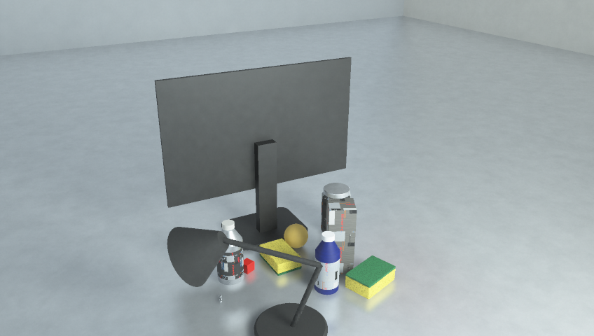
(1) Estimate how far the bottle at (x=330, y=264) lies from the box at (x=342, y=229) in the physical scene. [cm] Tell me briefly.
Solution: Somewhere around 10 centimetres.
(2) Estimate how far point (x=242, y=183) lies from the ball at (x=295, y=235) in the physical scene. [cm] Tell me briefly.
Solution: Somewhere around 20 centimetres.
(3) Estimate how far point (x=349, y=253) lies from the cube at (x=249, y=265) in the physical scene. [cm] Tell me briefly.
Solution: Somewhere around 26 centimetres.
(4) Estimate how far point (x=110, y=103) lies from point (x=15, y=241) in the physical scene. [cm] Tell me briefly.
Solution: Somewhere around 127 centimetres.
